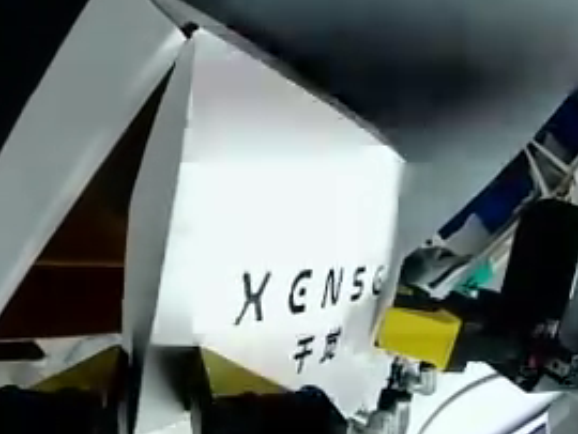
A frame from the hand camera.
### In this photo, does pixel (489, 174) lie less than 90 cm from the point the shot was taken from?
yes

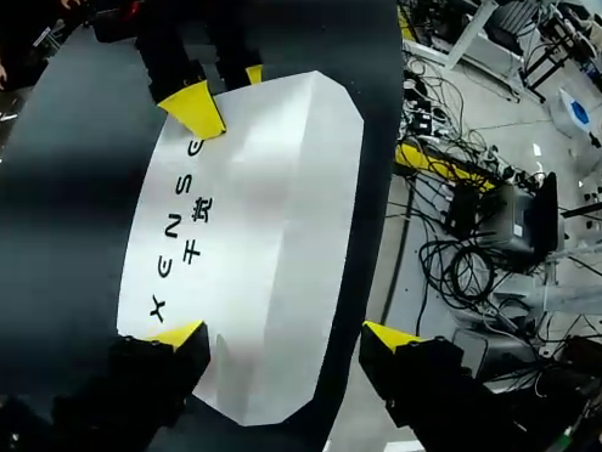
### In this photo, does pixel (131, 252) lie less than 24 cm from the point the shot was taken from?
yes

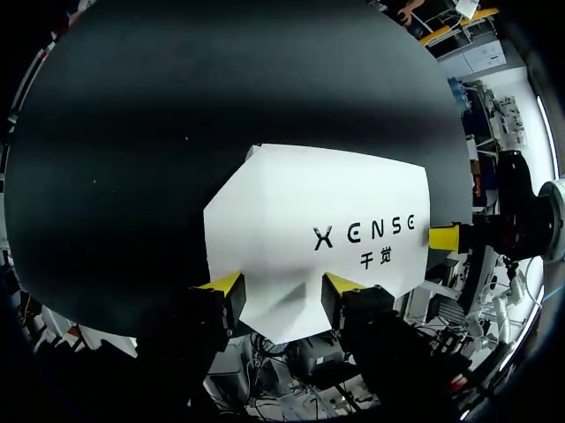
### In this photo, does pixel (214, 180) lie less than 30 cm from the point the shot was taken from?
yes

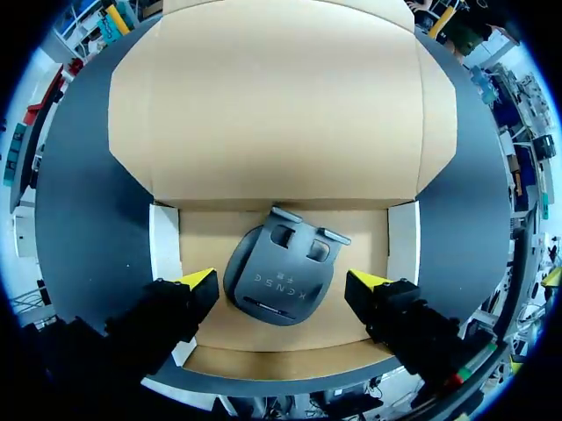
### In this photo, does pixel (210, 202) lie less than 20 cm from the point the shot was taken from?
yes

